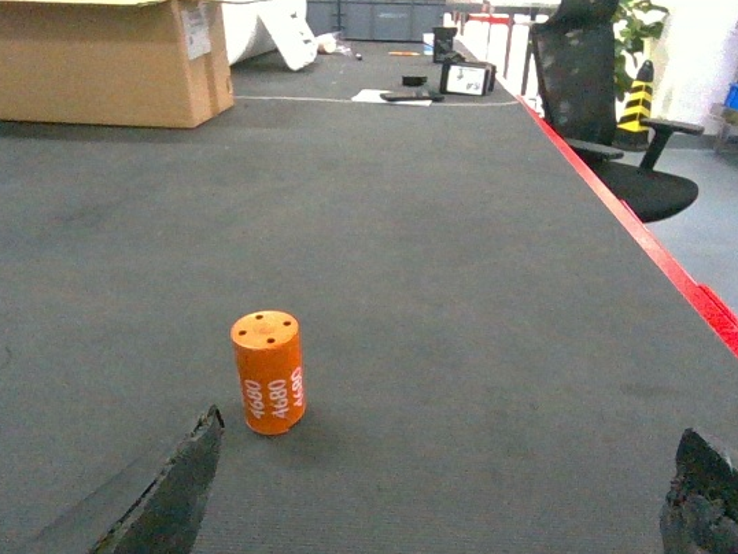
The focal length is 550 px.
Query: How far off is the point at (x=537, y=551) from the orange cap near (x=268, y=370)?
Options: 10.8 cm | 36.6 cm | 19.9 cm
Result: 19.9 cm
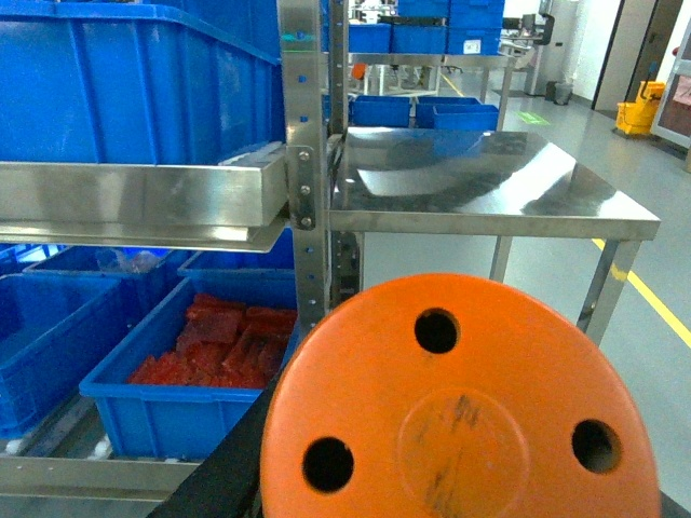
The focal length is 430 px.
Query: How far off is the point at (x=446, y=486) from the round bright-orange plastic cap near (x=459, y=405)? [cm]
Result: 1.2 cm
